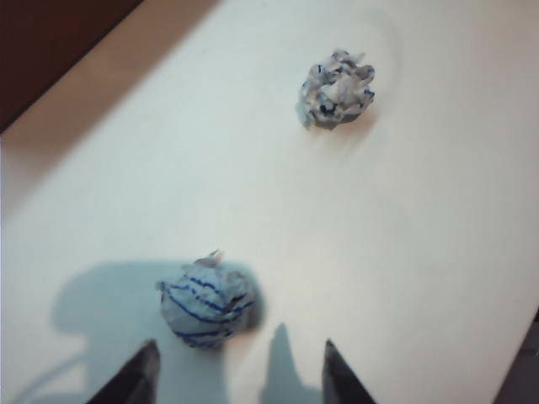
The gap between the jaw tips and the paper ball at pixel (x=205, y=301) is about 1.7 inches.
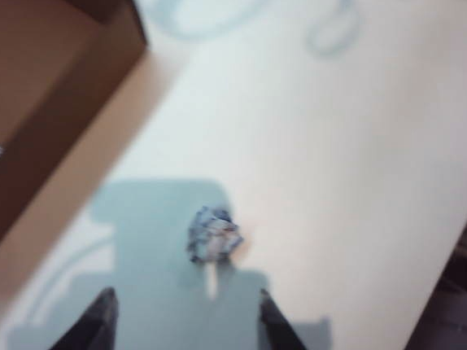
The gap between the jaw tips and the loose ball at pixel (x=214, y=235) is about 4.7 inches.
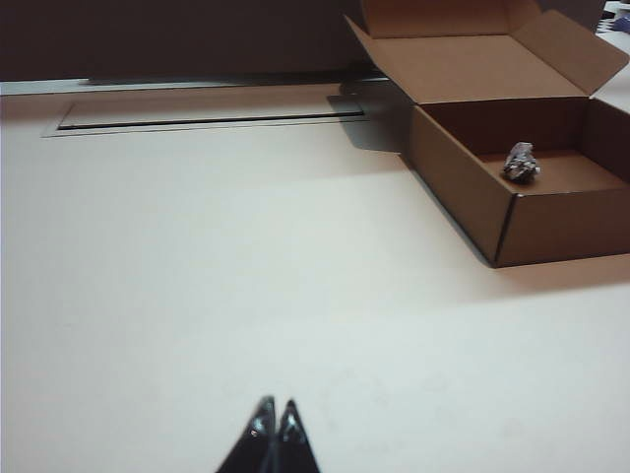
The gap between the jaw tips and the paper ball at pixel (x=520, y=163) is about 16.3 inches.
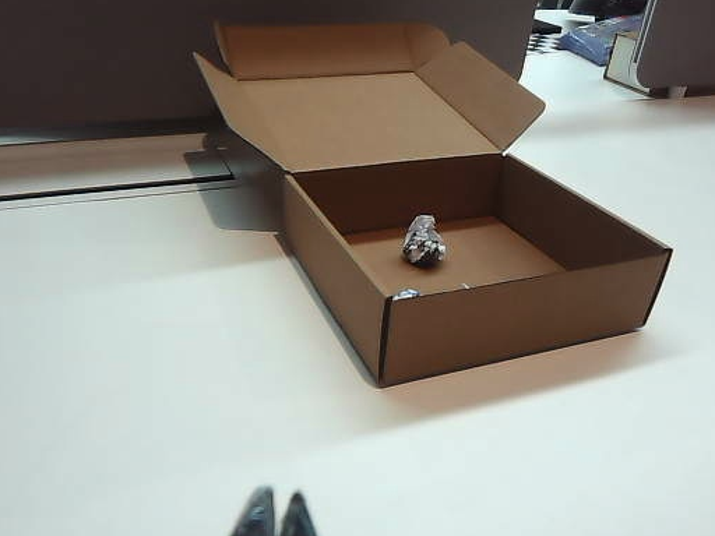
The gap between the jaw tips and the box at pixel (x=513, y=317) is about 12.3 inches.
